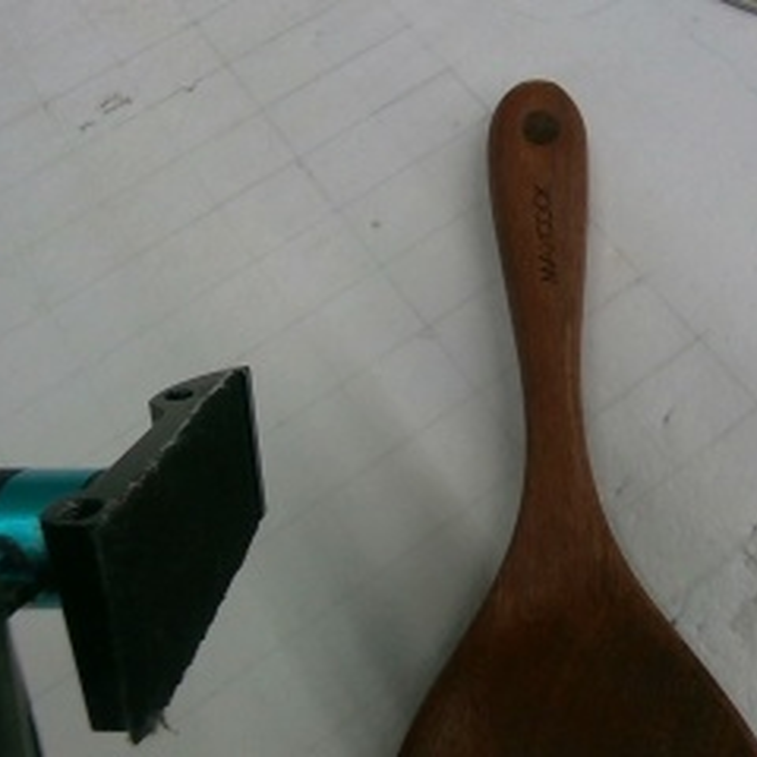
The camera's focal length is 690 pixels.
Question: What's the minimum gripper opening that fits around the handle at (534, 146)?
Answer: Approx. 1.6 cm.

